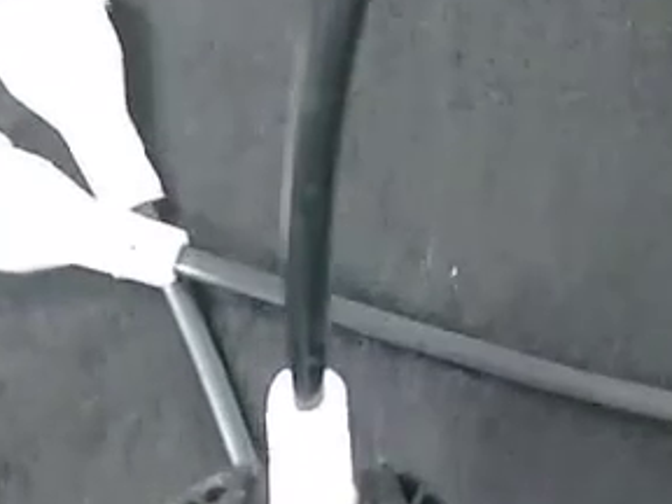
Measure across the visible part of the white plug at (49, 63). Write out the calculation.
Real size ≈ 2.1 cm
Endpoints: (14, 95), (106, 12)
Apparent size = √((106 − 14)² + (95 − 12)²) = 124 px
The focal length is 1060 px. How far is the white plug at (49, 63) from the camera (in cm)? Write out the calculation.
Depth = focal length × real size / apparent size = 1060 × 2.1 / 124 = 18.0 cm
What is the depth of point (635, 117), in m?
0.18
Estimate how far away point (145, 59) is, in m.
0.18
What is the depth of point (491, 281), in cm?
17.5
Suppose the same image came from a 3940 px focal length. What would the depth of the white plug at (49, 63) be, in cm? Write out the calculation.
Depth = focal length × real size / apparent size = 3940 × 2.1 / 124 = 66.7 cm
